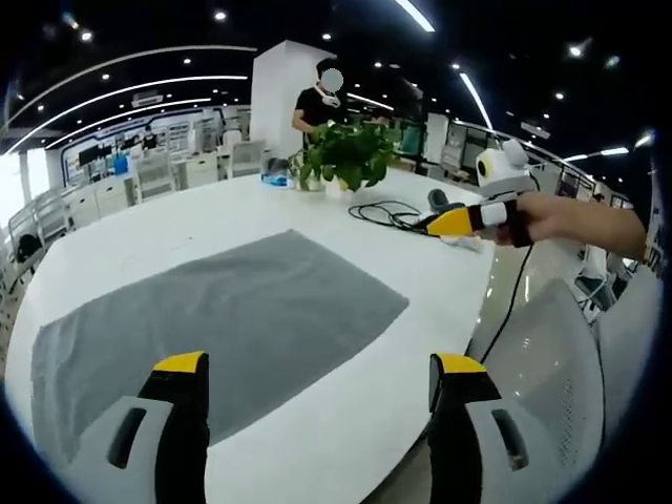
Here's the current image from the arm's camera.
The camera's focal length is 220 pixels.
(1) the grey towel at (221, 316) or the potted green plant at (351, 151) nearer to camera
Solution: the grey towel
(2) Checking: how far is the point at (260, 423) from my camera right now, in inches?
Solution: 6.8 in
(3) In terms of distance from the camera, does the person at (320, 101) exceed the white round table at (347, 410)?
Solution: yep
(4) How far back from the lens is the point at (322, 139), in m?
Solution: 0.708 m
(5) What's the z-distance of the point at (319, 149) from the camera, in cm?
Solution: 68.6 cm
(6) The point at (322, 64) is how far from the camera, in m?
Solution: 1.254 m
